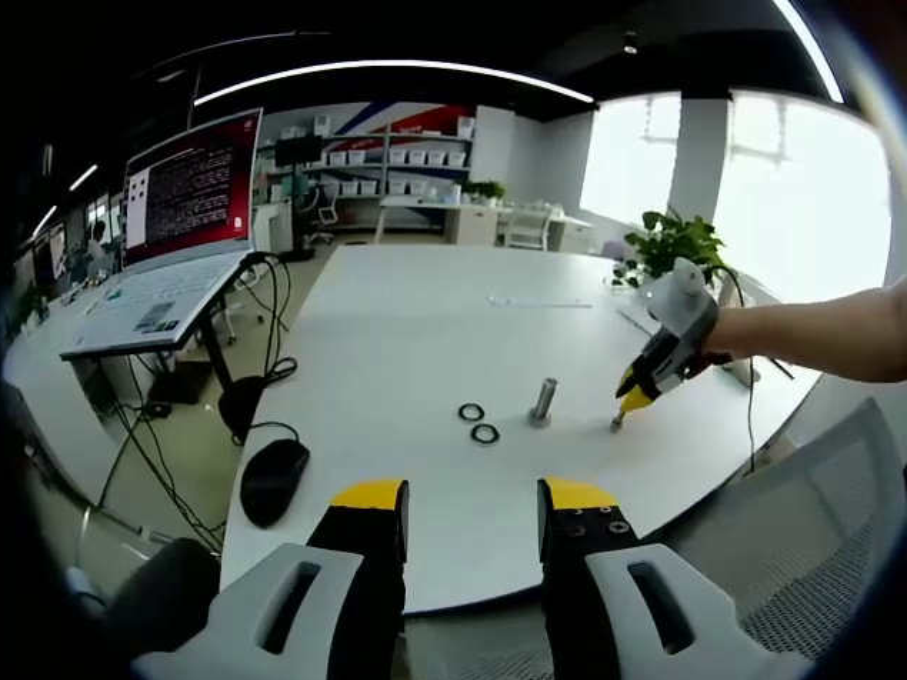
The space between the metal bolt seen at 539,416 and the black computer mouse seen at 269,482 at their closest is 280 mm.
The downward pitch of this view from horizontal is 30°.
